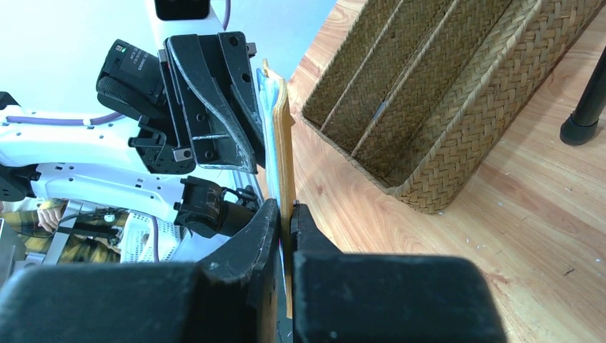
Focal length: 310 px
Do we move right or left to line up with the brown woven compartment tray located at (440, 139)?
right
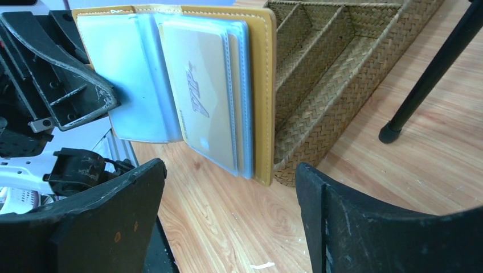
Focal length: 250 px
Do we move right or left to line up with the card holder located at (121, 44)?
left
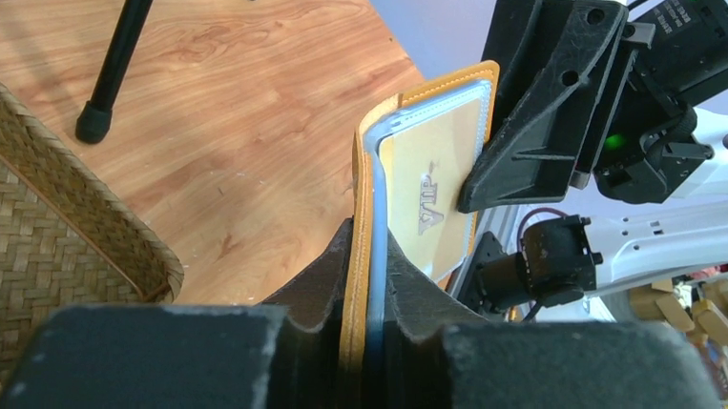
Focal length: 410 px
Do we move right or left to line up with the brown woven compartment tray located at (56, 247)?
left
